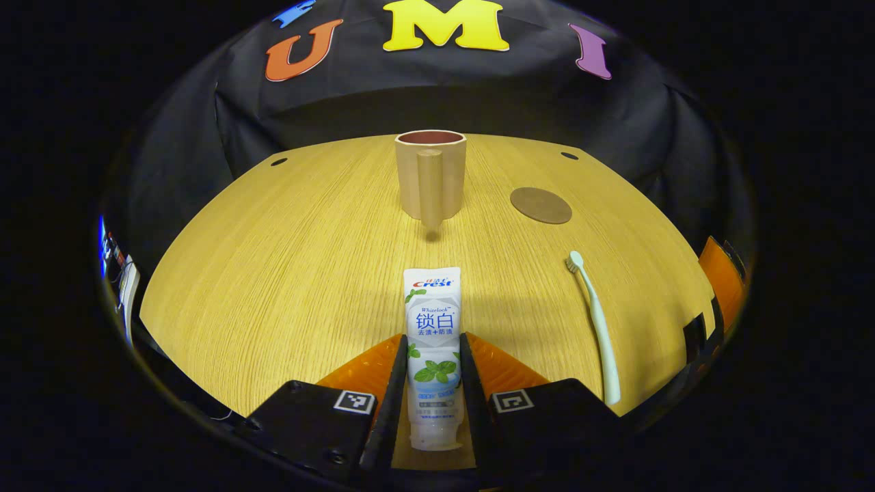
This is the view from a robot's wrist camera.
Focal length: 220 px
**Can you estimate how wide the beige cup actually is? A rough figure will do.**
7 cm

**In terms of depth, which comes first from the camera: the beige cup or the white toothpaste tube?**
the white toothpaste tube

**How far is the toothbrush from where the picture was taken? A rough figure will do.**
20 cm

